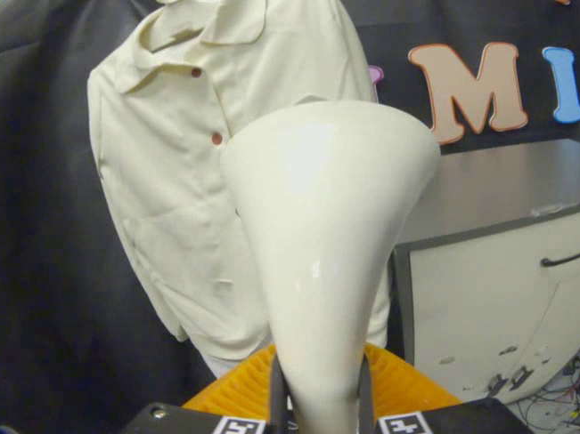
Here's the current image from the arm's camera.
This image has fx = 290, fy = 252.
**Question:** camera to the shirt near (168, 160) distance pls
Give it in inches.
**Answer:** 12.5 inches

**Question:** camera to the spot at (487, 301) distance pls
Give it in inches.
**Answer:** 11.7 inches

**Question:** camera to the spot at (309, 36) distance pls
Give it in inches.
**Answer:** 10.1 inches

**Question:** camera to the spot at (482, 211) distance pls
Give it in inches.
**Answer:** 11.2 inches

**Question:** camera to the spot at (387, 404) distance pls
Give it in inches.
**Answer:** 2.9 inches

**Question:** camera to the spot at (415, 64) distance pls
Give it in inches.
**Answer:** 21.7 inches

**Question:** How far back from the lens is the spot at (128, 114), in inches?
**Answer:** 11.9 inches

